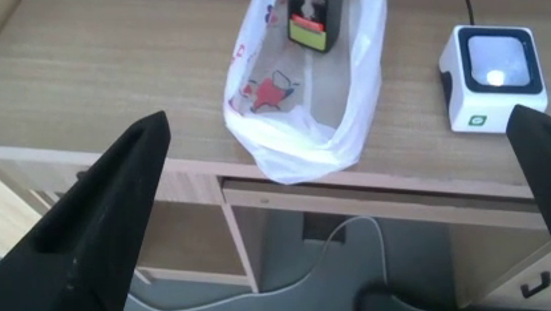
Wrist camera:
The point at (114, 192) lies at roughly 0.10 m from the camera.
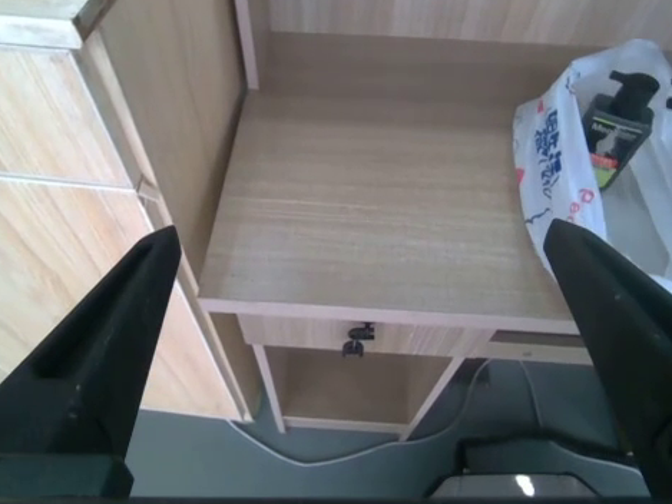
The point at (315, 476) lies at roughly 1.03 m from the camera.
